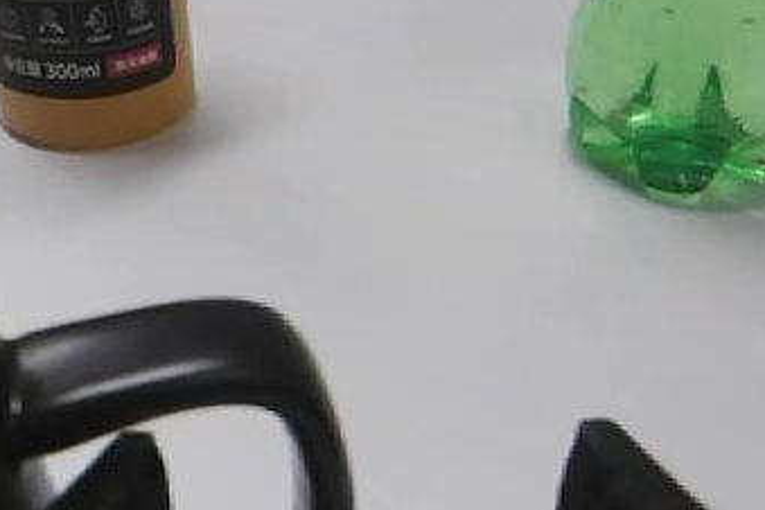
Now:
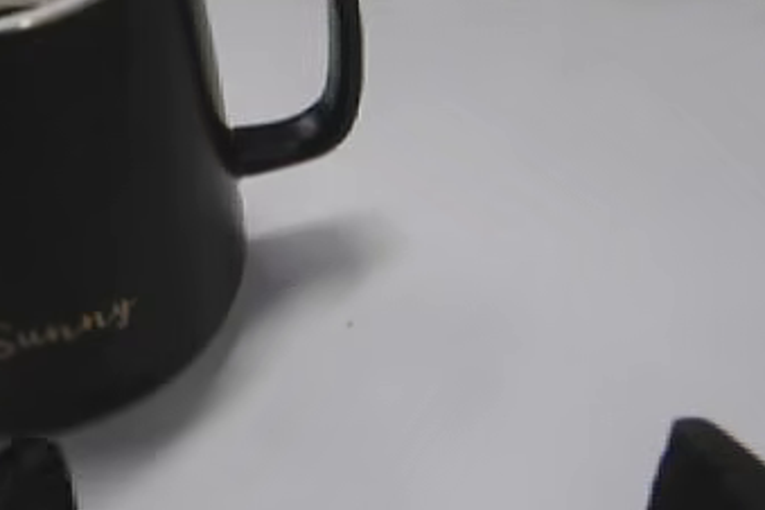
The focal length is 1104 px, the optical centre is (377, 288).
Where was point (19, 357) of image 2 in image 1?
out of view
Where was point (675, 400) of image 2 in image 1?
out of view
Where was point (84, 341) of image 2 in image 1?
out of view
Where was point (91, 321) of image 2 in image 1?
out of view
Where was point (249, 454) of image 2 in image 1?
out of view
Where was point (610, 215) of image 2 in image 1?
out of view
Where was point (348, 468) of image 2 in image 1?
out of view
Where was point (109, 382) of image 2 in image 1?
out of view
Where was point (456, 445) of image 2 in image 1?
out of view
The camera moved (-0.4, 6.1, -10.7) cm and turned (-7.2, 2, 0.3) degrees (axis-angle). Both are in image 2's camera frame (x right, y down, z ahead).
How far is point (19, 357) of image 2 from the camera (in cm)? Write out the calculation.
In image 1: out of view, so can't triangulate
Depth by eye ≈ 21.2 cm
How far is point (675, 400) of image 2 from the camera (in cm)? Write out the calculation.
In image 1: out of view, so can't triangulate
Depth by eye ≈ 22.7 cm
